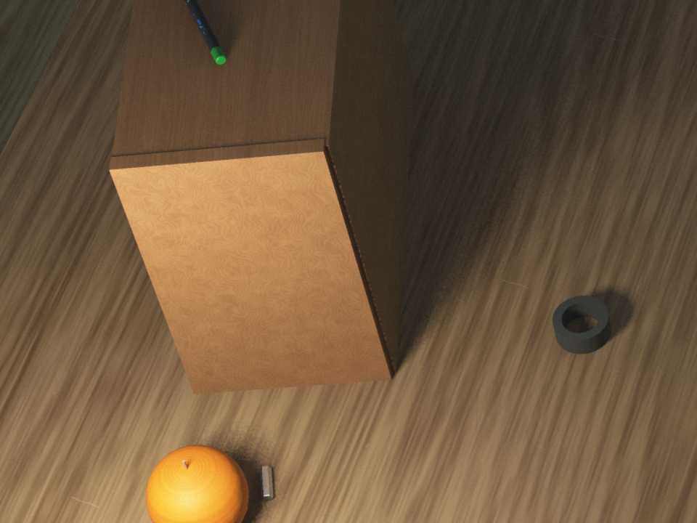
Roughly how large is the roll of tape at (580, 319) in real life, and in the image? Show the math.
Actual size ≈ 5.1 cm
Opposite edges: (575, 296), (588, 352)
Size in pixels = sqrt((588 - 575)^2 + (352 - 296)^2) = 57 px
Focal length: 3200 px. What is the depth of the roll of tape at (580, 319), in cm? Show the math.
Depth = focal length * actual size / size in pixels = 3200 * 5.1 / 57 = 286.3 cm
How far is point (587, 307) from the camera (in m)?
2.682
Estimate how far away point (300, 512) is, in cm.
262.1
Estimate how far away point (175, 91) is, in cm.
254.2
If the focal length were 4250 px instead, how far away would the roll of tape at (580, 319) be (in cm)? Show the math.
Depth = focal length * actual size / size in pixels = 4250 * 5.1 / 57 = 380.3 cm
